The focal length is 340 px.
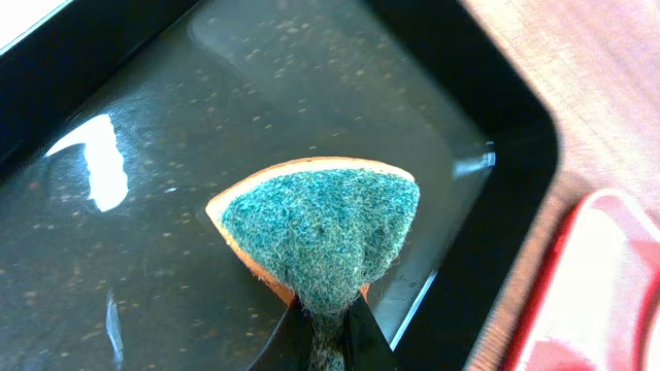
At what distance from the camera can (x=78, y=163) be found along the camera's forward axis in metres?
0.122

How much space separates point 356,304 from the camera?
0.080m

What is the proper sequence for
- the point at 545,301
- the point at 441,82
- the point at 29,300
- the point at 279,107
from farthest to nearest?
the point at 545,301 > the point at 441,82 > the point at 279,107 > the point at 29,300

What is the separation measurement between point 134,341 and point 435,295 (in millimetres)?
135

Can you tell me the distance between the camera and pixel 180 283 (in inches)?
5.24

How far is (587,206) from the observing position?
0.220 m

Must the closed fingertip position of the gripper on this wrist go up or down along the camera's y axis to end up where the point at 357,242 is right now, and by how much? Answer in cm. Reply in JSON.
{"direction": "up", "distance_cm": 2.0}

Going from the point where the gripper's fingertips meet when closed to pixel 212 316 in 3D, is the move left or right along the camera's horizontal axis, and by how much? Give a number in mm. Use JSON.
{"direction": "left", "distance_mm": 47}

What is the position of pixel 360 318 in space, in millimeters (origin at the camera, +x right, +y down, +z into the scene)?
(6, 29, 72)

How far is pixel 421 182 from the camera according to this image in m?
0.182

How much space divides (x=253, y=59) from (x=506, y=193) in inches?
5.80

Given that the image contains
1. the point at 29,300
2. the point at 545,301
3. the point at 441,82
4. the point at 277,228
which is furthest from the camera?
the point at 545,301

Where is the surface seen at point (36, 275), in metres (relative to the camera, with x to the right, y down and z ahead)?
(-0.102, 0.031, 0.115)

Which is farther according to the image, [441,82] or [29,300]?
[441,82]

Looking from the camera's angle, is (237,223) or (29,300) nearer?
(237,223)

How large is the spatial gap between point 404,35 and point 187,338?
177mm

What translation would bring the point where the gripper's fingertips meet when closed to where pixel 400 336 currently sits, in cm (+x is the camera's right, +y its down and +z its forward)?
(3.6, 4.2, 7.3)

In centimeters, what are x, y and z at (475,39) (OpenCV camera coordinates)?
(7.0, -7.1, 16.0)

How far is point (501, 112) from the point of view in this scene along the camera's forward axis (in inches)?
7.17

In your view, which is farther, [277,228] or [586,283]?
[586,283]

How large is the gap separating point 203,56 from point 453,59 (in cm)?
12.3

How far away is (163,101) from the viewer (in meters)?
0.135

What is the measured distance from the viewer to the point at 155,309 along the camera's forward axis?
129 millimetres

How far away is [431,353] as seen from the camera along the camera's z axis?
0.151 metres

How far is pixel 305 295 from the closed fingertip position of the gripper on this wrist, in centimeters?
1.8

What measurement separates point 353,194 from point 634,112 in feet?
1.067
